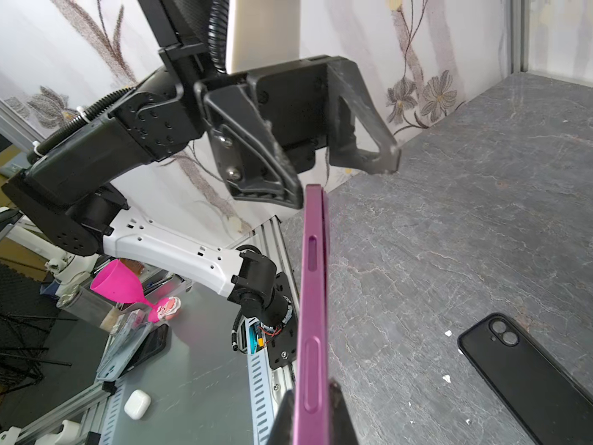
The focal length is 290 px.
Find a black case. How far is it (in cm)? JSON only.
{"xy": [564, 420], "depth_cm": 31.0}
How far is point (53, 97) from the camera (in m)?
0.543
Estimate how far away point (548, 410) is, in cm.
32.0
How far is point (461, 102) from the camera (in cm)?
77.2
